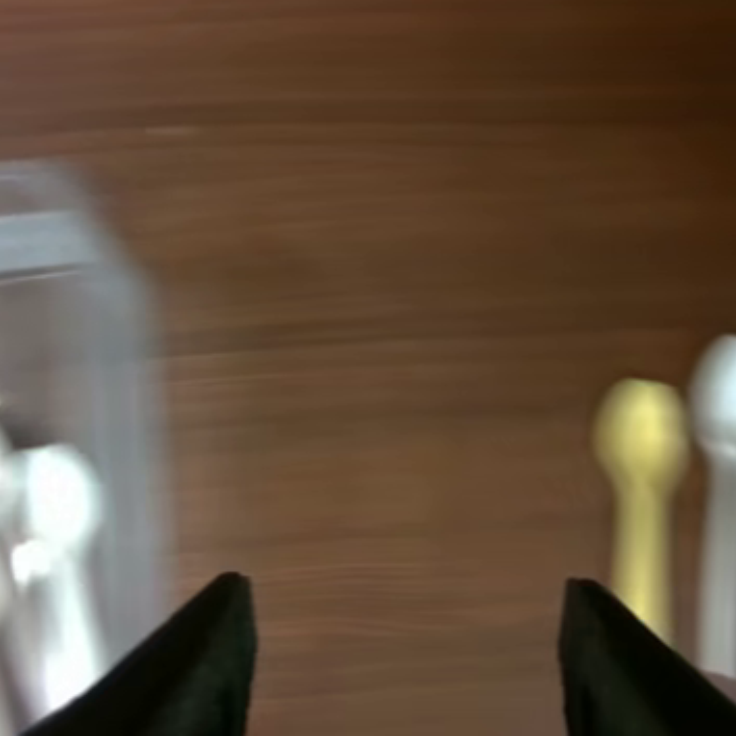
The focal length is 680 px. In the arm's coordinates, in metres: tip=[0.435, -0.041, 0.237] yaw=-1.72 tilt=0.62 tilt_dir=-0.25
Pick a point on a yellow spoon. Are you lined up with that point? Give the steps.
Yellow spoon: at (641, 421)
Going straight down, the gripper lands at: (371, 518)
Offset right in the picture ≈ 0.139 m
Offset up in the picture ≈ 0.051 m
Picture right, in the arm's axes = (cos(yaw), sin(yaw)) = (cos(-1.72), sin(-1.72)) = (-0.149, -0.989)
Picture up, in the arm's axes = (-sin(yaw), cos(yaw)) = (0.989, -0.149)
Move = offset right × picture right + offset up × picture up = 0.139 × (-0.149, -0.989) + 0.051 × (0.989, -0.149) = (0.030, -0.145) m
Target = tip + move = (0.435, -0.041) + (0.030, -0.145) = (0.465, -0.186) m
Distance to move = √(0.030² + (-0.145)²) = 0.148 m
Lined up (within 0.02 m)? 0.148 ≥ 0.02, so no
